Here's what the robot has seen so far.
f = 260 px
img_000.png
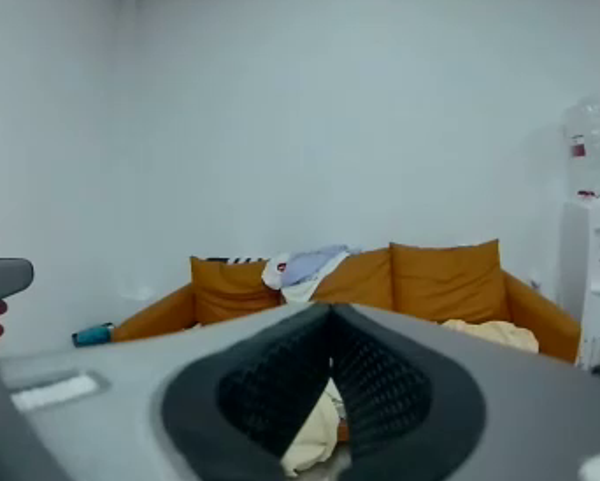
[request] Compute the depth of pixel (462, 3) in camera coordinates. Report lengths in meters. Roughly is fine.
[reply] 0.9
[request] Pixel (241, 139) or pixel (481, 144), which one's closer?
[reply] pixel (481, 144)
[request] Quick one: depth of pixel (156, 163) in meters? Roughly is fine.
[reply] 1.6
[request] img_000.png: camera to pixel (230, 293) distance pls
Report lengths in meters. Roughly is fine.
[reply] 1.3
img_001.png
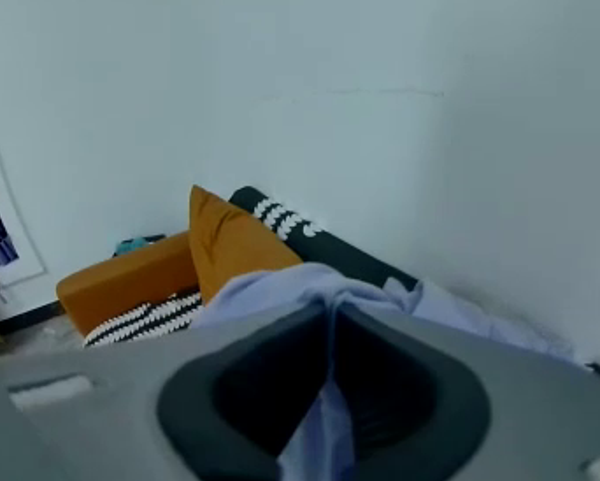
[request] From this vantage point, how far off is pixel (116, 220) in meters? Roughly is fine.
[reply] 1.3
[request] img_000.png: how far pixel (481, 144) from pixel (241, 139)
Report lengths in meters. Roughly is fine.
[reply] 1.3
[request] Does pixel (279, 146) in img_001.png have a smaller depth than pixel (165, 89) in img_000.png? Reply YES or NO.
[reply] YES
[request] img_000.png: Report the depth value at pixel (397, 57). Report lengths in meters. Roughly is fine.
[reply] 1.1
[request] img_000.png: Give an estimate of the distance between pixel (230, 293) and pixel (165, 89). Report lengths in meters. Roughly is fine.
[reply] 1.3
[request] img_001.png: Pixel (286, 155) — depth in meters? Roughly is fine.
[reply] 0.6
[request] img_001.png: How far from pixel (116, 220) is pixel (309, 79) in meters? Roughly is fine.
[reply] 1.3
